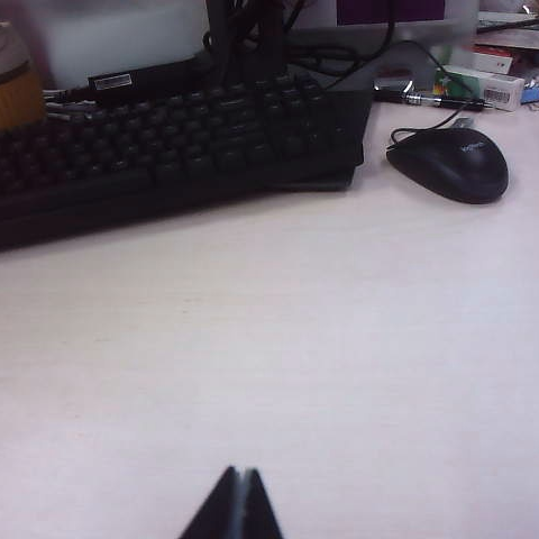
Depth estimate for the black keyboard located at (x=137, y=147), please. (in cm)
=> 41
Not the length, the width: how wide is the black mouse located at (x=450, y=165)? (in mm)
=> 57
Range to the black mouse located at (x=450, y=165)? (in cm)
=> 38
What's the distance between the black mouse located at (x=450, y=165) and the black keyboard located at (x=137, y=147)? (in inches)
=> 10
